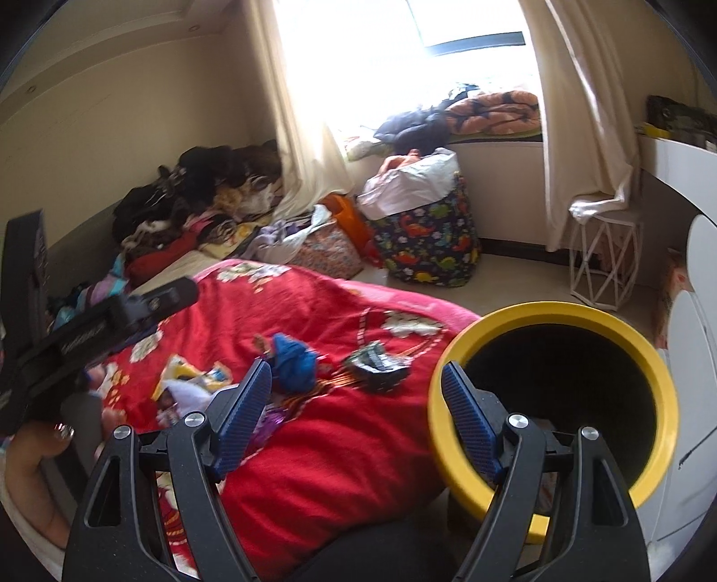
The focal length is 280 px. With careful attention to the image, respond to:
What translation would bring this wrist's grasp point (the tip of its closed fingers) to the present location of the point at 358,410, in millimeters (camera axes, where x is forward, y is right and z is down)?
(117, 0, 75)

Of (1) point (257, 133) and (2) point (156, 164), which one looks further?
(1) point (257, 133)

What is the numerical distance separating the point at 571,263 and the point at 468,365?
1093mm

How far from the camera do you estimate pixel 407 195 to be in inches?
41.48

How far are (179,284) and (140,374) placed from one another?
0.41m

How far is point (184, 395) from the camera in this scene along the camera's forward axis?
24.2 centimetres

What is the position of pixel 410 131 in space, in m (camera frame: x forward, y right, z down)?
(1.262, 0.284, -0.862)

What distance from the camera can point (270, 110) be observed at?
63.61 inches

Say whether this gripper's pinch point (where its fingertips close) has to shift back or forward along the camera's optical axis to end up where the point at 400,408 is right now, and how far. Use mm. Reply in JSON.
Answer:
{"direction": "forward", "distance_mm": 119}

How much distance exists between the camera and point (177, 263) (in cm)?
127.9

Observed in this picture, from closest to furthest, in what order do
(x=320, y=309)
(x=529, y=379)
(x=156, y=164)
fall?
(x=529, y=379), (x=320, y=309), (x=156, y=164)

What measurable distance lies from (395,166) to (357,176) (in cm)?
62.1

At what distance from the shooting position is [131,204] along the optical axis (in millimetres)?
1341

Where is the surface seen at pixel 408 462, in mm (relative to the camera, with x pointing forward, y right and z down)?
(219, 47, 157)

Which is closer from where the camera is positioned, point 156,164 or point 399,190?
point 399,190

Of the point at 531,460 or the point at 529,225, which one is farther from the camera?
the point at 529,225

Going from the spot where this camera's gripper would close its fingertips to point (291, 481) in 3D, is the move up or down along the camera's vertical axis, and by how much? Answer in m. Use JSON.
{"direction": "down", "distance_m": 0.122}

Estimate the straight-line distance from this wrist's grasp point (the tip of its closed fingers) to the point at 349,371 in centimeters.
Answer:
17.8

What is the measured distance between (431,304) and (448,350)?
14.2cm

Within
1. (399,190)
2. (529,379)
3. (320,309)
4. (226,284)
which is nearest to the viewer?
(529,379)

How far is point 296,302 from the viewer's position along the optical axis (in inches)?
17.22

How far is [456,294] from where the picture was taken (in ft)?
3.95

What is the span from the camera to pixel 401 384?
10.47 inches

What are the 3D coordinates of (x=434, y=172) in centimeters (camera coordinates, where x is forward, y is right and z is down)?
(103.2, 32.2, -50.4)

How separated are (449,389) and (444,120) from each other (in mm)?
1445

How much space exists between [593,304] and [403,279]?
0.92 meters

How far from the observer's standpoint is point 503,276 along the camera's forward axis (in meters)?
1.21
